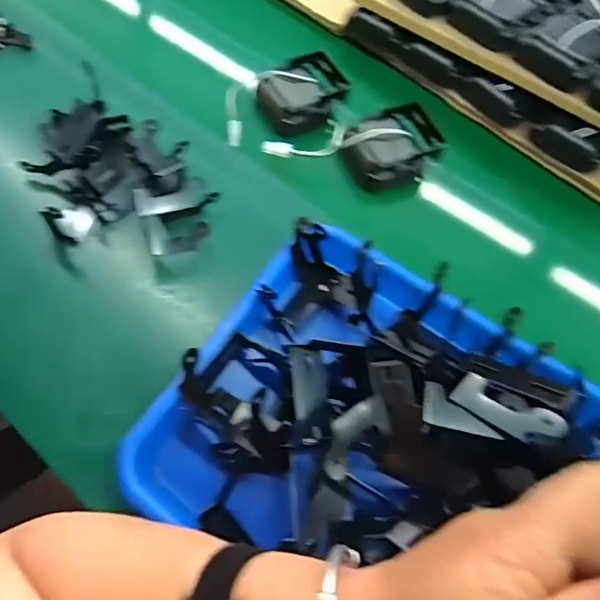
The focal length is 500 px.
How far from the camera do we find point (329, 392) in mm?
352

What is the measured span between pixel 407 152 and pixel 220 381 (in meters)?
0.273

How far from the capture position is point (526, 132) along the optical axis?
20.30 inches

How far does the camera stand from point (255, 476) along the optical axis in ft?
1.139

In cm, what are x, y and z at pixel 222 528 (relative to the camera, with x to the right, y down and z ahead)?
(-4.9, 13.6, 31.7)

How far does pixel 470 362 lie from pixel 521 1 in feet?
1.250

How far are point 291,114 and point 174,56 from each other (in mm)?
176

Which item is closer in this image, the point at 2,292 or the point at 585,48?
the point at 2,292

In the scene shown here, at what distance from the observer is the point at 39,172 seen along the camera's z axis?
15.93 inches

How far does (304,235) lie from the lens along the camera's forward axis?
1.275 ft

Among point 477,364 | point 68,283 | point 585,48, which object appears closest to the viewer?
point 477,364

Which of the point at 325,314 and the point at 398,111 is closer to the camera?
the point at 325,314

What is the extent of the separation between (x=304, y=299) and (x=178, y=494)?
168mm

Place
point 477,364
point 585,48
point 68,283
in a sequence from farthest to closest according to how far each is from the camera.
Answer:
point 585,48
point 68,283
point 477,364

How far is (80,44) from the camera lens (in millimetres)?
501

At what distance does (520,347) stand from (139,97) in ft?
1.396

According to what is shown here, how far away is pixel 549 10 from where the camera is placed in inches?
19.08

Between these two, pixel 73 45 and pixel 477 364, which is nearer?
pixel 477 364

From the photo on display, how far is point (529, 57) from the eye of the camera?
468 millimetres

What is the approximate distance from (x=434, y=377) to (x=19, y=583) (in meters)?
0.263

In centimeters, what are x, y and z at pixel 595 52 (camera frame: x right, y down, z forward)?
(27.1, -23.1, 46.8)

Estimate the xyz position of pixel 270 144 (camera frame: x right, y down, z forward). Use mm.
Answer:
(-29, -149, 461)

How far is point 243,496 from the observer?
34.1 cm
